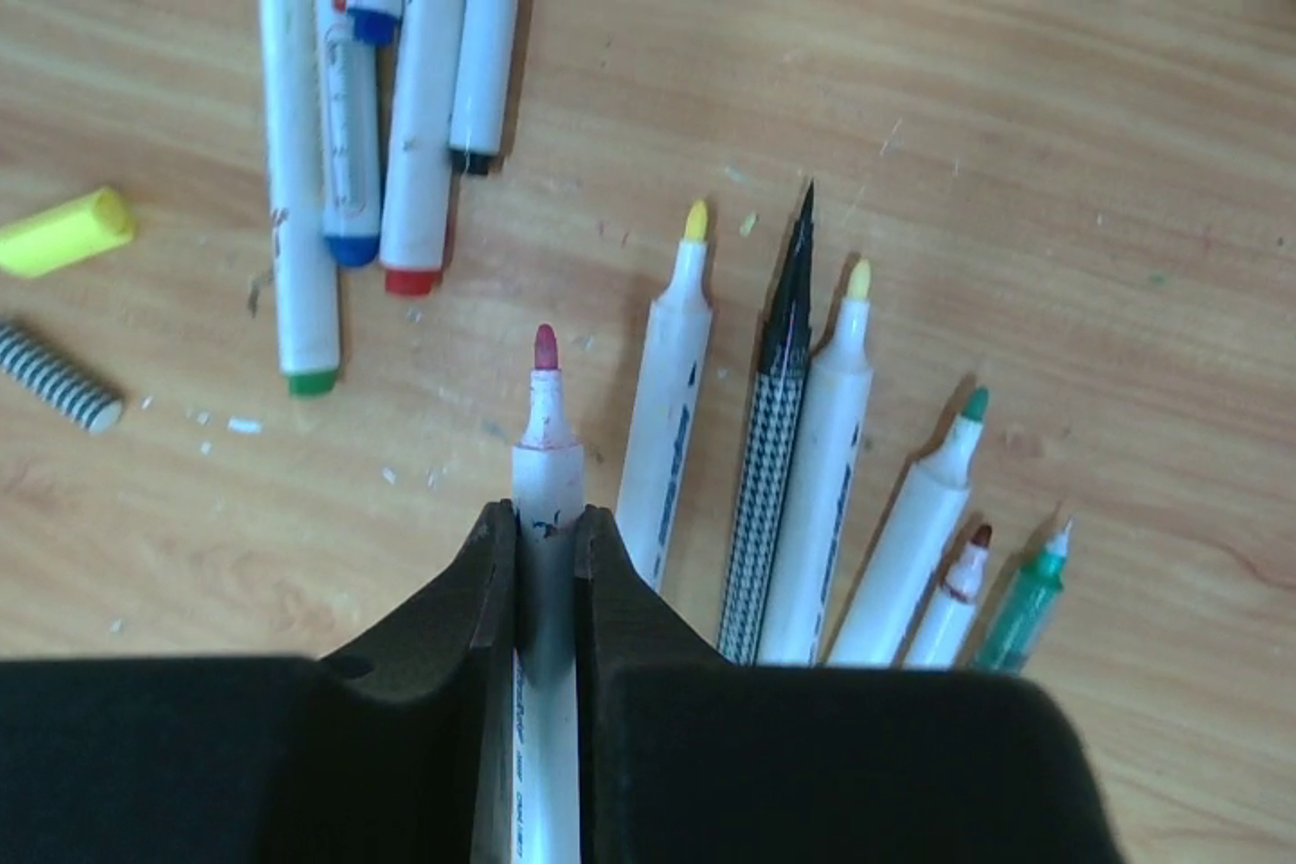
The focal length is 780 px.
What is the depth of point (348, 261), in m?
0.163
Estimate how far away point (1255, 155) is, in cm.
13.8
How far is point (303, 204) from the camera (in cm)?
16.0
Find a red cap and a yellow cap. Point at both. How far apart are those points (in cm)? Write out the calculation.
Red cap: at (411, 283), depth ≈ 16.2 cm
Yellow cap: at (71, 233), depth ≈ 17.1 cm
Difference across the image ≈ 7.9 cm
Depth difference = 17.1 − 16.2 = 0.9 cm
Distance = √(difference across the image² + depth difference²) = √(7.9² + 0.9²) = 8.0 cm
